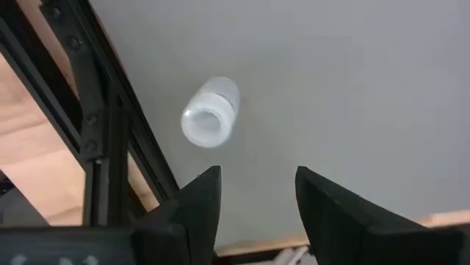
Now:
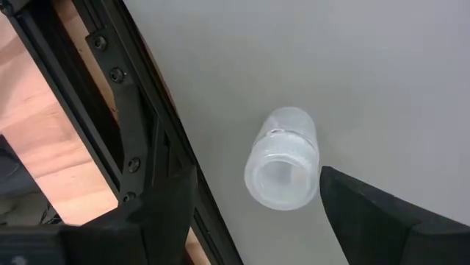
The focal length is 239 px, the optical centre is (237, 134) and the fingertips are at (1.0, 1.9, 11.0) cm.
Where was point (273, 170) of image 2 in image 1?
[202, 117]
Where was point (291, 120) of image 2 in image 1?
[220, 87]
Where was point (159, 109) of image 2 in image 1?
[112, 74]
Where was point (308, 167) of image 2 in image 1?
[226, 118]
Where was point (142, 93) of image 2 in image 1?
[97, 60]
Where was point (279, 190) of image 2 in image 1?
[204, 131]
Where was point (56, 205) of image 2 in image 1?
[4, 167]
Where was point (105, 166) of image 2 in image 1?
[61, 126]
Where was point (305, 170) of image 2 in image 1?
[223, 120]
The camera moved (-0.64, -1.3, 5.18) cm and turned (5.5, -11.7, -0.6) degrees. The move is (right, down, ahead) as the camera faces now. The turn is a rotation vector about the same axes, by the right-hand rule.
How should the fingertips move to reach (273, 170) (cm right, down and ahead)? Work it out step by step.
Match in image 1: (202, 117)
Lens distortion: small
With the camera's turn undone = (202, 117) rotated by (-5.5, 11.7, 0.6) degrees = (251, 140)
Disparity in y = 140 - 170 = -30 px
Pixels from centre = 140 - 134 = 6 px
Depth = (focal length * move down - pixels from centre * move ahead) / disparity = (239 * (-1.3) - 6 * 5.18) / (-30) = (-310.7 - 31.08) / (-30) = -341.78 / (-30) = 11.4 cm
Right of the camera = (x - centre x) * depth / focal length = (273 - 237) * 11.4 / 239 = 1.7 cm
Down from the camera = (y - centre y) * depth / focal length = (170 - 134) * 11.4 / 239 = 1.7 cm
From the fingertips = (right, down, depth) - fingertips = (1.7, 1.7, 11.4) - (1.0, 1.9, 11.0) = (0.7, -0.2, 0.4) cm
If I closed now, would that point be between the fingertips? yes
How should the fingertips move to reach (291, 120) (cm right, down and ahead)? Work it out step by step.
Match in image 1: (220, 87)
Lens distortion: small
With the camera's turn undone = (220, 87) rotated by (-5.5, 11.7, 0.6) degrees = (269, 110)
Disparity in x = 269 - 291 = -22 px
Pixels from centre = 269 - 237 = 32 px
Depth = (focal length * move right - pixels from centre * move ahead) / disparity = (239 * (-0.64) - 32 * 5.18) / (-22) = (-152.96 - 165.76) / (-22) = -318.72 / (-22) = 14.5 cm
Right of the camera = (x - centre x) * depth / focal length = (291 - 237) * 14.5 / 239 = 3.3 cm
Down from the camera = (y - centre y) * depth / focal length = (120 - 134) * 14.5 / 239 = -0.8 cm
From the fingertips = (right, down, depth) - fingertips = (3.3, -0.8, 14.5) - (1.0, 1.9, 11.0) = (2.3, -2.7, 3.5) cm
If I closed now, would that point be between the fingertips? no
